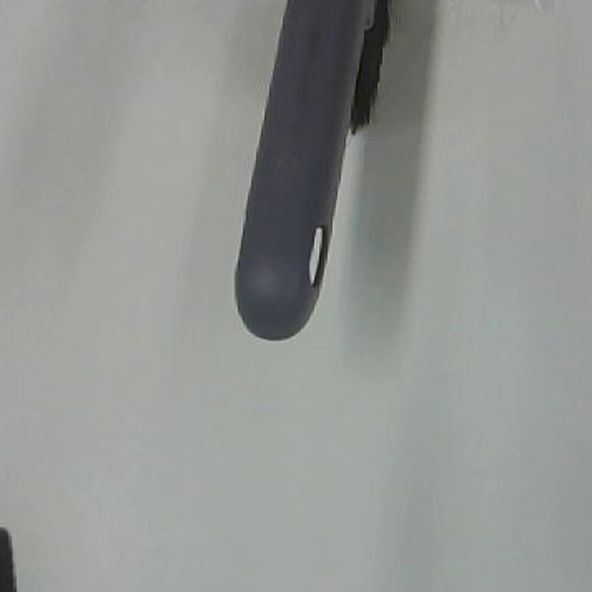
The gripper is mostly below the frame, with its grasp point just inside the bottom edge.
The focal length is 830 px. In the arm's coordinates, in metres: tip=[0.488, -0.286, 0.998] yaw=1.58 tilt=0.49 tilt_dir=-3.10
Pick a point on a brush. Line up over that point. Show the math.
Brush: pixel (331, 40)
Going straight down, the gripper lands at: (333, 508)
Gap right in the picture ≈ -0.002 m
Gap up in the picture ≈ 0.166 m
Picture right, in the arm's axes = (cos(yaw), sin(yaw)) = (cos(1.58), sin(1.58)) = (-0.009, 1.000)
Picture up, in the arm's axes = (-sin(yaw), cos(yaw)) = (-1.000, -0.009)
Move = gap right · picture right + gap up · picture up = -0.002 · (-0.009, 1.000) + 0.166 · (-1.000, -0.009) = (-0.166, -0.003) m
New position = tip + move = (0.488, -0.286) + (-0.166, -0.003) = (0.322, -0.289) m
Distance to move = √((-0.166)² + (-0.003)²) = 0.166 m
Lined up to begin with (within 0.02 m)? 0.166 ≥ 0.02, so no
